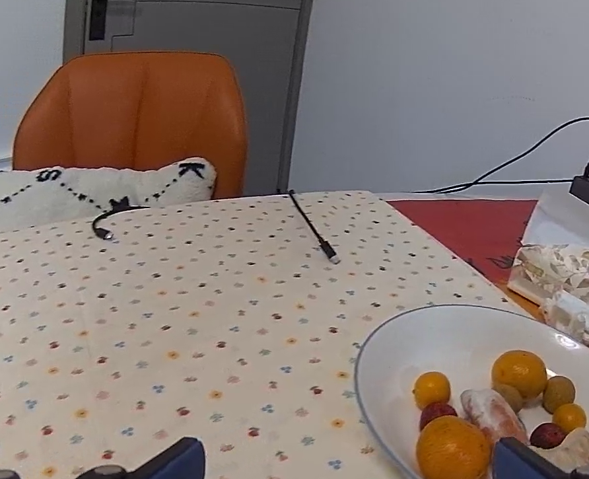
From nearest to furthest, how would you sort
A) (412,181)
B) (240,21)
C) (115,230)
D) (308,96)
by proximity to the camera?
(115,230) → (412,181) → (240,21) → (308,96)

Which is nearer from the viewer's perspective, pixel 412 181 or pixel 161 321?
pixel 161 321

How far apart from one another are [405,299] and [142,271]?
239mm

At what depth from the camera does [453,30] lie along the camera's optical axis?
112.0 cm

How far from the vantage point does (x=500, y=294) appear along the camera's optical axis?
0.449m

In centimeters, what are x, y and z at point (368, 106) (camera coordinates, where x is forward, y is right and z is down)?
(148.1, 22.0, -41.9)

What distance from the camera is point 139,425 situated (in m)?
0.270

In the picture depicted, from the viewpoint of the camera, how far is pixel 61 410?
272mm

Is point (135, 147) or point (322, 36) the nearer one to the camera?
point (135, 147)

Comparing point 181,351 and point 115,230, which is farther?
point 115,230

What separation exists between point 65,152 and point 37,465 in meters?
0.793

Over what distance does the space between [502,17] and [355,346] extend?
95.8 centimetres

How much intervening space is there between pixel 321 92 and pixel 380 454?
160.1cm

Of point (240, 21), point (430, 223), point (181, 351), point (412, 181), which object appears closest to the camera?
point (181, 351)

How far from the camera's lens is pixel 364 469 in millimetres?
255

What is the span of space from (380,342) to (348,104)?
1372mm

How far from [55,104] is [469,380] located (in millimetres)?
895

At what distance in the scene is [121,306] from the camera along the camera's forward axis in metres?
0.382

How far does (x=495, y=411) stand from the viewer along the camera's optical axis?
24.8 centimetres

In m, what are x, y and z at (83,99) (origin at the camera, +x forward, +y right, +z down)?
(0.897, -0.422, -0.292)

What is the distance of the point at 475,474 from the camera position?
21.6 centimetres

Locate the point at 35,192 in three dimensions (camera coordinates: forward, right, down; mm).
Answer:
(794, -462, -100)

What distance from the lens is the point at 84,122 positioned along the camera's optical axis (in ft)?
2.970
